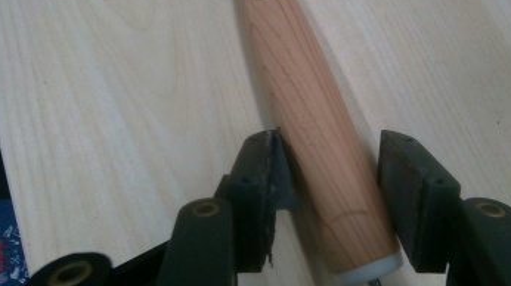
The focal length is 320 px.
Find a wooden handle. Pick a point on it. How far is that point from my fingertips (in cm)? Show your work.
Where the fingertips would meet: pixel (323, 152), depth ≈ 11.2 cm
Wooden handle: pixel (310, 114), depth ≈ 8.9 cm
Ahead = object depth − fingertip depth = 8.9 − 11.2 = -2.3 cm
Right of the fingertips ≈ -0.5 cm
Down from the fingertips ≈ -1.2 cm
Distance = √(ahead² + right² + down²) = √((-2.3)² + (-0.5)² + (-1.2)²) = 2.6 cm
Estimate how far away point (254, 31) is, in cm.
11.5
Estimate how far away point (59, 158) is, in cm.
11.5
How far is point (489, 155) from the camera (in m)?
0.115
